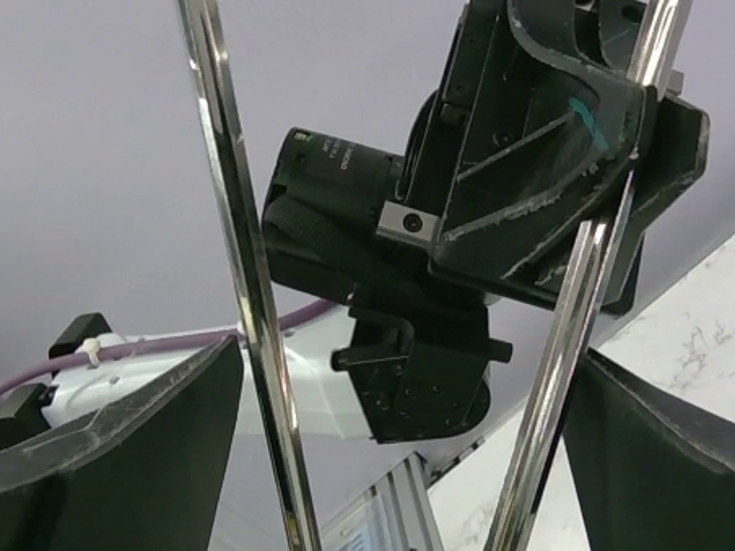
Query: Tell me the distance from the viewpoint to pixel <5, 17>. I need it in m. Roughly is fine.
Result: 0.61 m.
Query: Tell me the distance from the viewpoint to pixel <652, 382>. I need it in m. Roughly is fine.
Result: 0.64 m.
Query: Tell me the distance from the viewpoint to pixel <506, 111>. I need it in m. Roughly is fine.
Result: 0.19 m.
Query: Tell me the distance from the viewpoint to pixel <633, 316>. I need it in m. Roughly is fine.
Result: 0.76 m.
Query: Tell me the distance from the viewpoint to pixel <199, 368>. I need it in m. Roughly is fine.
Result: 0.13 m.
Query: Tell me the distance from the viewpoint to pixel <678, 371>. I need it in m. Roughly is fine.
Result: 0.62 m.
